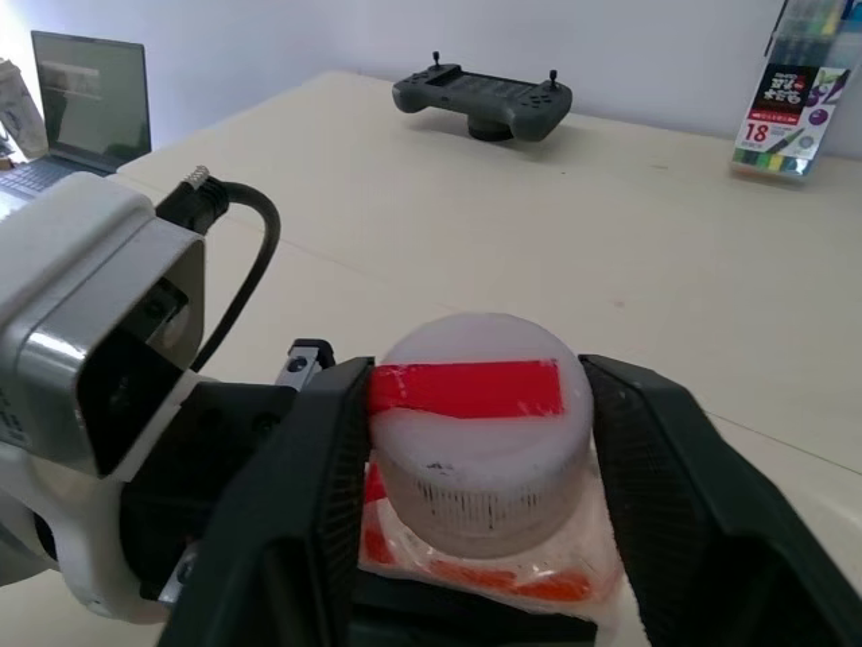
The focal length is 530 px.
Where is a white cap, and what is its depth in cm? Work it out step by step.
Position in the image: (482, 488)
Edges: (372, 436), (589, 436)
Size in pixels = 589 − 372 = 217 px
Actual size ≈ 3.6 cm
Depth = focal length × actual size / size in pixels = 530 × 3.6 / 217 = 8.8 cm
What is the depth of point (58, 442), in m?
0.10
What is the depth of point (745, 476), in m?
0.06
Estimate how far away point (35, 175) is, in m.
1.00
